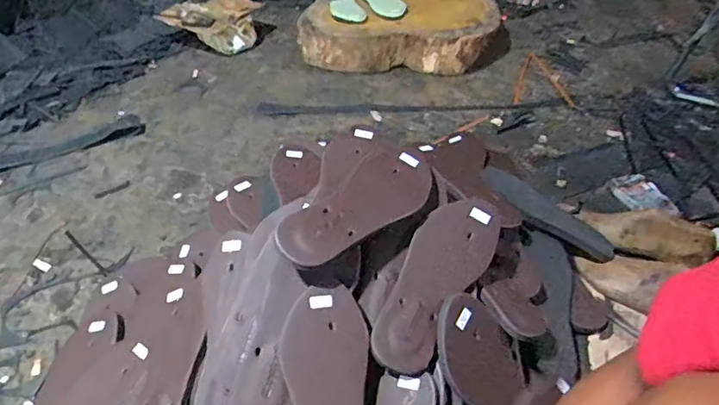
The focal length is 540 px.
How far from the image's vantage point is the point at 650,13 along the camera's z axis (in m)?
1.61

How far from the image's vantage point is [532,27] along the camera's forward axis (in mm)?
1541

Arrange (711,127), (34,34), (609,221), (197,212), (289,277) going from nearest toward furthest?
1. (289,277)
2. (609,221)
3. (197,212)
4. (711,127)
5. (34,34)

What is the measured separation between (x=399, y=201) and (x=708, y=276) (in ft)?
1.17

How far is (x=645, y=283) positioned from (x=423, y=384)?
43.2 centimetres

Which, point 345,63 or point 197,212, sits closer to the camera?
point 197,212

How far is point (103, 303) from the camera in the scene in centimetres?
80.5

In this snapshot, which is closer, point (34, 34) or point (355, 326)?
point (355, 326)

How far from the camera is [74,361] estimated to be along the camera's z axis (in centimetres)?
73.4

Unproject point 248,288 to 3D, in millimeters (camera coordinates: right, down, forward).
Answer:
(-130, 101, 636)

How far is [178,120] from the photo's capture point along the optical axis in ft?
3.94

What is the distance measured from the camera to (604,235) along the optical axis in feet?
2.96

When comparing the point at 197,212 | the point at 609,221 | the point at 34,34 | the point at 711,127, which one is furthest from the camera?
the point at 34,34

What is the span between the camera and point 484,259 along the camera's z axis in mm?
676

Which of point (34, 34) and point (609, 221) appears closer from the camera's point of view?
point (609, 221)

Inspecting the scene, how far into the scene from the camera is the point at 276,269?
602 mm

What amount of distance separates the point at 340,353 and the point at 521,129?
0.78 meters

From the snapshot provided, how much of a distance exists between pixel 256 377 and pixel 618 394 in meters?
0.35

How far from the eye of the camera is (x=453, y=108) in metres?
1.23

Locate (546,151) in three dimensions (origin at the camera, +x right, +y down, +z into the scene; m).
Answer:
(0.393, -0.108, 1.140)

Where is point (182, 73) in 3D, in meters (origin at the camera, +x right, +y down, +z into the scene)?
(-0.437, -0.318, 1.337)

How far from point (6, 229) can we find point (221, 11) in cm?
76.3

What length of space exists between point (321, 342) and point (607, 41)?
1.38 m
